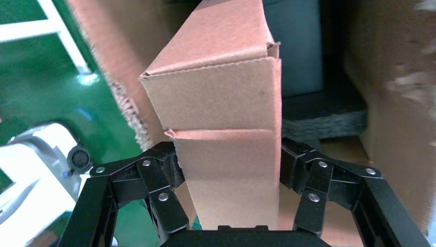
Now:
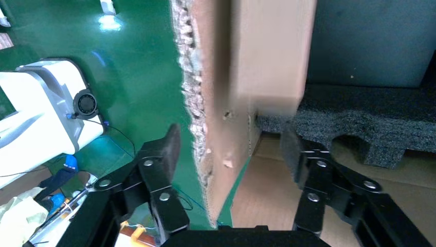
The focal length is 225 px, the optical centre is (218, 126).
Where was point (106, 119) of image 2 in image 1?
hidden
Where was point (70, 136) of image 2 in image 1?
[70, 193]
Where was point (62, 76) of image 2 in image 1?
[52, 139]
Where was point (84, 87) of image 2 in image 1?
[75, 144]
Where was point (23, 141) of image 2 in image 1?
[25, 209]
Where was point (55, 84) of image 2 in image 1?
[47, 148]
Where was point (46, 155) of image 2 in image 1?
[49, 217]
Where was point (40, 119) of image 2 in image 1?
[38, 184]
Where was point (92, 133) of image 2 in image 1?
hidden
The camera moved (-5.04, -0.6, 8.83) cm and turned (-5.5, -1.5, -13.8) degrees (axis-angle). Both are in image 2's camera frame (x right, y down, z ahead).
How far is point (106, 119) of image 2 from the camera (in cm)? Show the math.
In image 1: hidden, so can't triangulate
Estimated depth ≈ 137.2 cm
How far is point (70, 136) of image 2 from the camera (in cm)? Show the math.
In image 1: (70, 193)
Lens distortion: small
With the camera's turn undone = (70, 193) rotated by (5.5, 1.5, 13.8) degrees = (72, 134)
Parallax in x = 72 − 70 = 2 px, too small to triangulate
Estimated depth ≈ 135.0 cm
